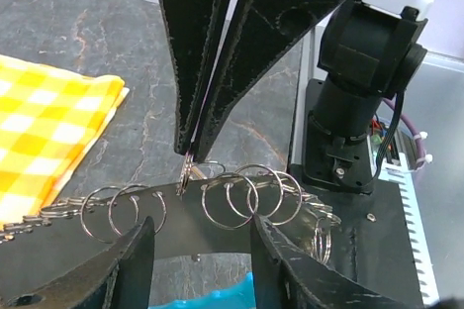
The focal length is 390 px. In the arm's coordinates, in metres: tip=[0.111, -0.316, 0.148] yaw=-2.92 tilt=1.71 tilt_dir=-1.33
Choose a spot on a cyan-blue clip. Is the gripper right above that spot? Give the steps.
Cyan-blue clip: pixel (225, 302)
Where the gripper would land: (203, 225)
Gap right in the image: about 0.022 m
Gap up in the image: about 0.017 m, ignoring height (the point only appears below the landing spot because of the viewpoint)
Image right, in the arm's axes = (cos(yaw), sin(yaw)) = (cos(-2.92), sin(-2.92)) = (-0.976, -0.220)
Image up, in the arm's axes = (-sin(yaw), cos(yaw)) = (0.220, -0.976)
Move = gap right * image right + gap up * image up = 0.022 * (-0.976, -0.220) + 0.017 * (0.220, -0.976) = (-0.018, -0.021) m
Target = tip + move = (0.111, -0.316) + (-0.018, -0.021) = (0.093, -0.337) m
Length of the move = sqrt((-0.018)^2 + (-0.021)^2) = 0.028 m
Lined up (within 0.02 m)? 0.028 >= 0.02, so no
